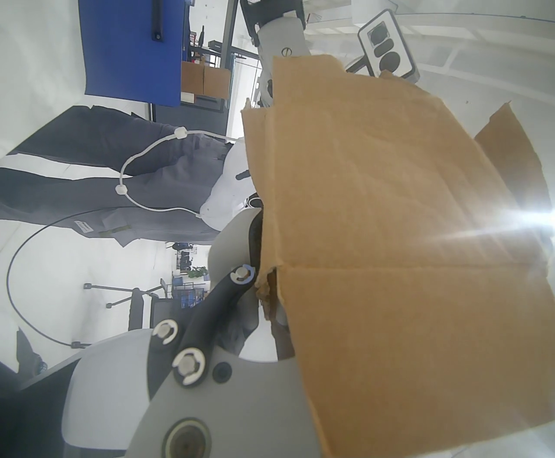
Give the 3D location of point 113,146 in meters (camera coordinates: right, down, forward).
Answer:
(-0.531, -0.281, 0.680)

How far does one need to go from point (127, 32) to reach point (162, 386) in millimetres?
622

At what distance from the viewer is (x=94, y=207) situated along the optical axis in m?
0.572

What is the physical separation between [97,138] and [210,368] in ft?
2.911

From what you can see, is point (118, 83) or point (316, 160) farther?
point (118, 83)

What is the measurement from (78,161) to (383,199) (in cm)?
96.3

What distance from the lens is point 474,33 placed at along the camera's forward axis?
152.41 inches

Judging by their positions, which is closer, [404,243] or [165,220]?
[404,243]

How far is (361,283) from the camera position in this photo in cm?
6.2

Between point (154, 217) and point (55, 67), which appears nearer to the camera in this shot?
point (55, 67)

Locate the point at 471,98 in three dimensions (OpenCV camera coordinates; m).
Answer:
(4.927, -3.187, 4.619)

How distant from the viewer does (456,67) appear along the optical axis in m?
4.601

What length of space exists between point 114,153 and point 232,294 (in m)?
0.852

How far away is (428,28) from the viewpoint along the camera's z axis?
4.537m

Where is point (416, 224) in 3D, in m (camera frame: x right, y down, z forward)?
(0.050, -0.002, 0.070)

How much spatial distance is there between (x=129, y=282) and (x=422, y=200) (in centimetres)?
329.3

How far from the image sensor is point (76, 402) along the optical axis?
280 millimetres

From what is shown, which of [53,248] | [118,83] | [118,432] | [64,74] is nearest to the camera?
[118,432]

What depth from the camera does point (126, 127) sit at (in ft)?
2.257

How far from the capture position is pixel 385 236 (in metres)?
0.068

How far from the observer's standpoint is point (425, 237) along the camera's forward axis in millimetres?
68

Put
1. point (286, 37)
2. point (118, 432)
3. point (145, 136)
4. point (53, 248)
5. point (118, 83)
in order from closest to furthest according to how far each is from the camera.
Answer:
point (286, 37) < point (118, 432) < point (118, 83) < point (145, 136) < point (53, 248)

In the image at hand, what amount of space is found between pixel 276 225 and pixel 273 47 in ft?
0.618
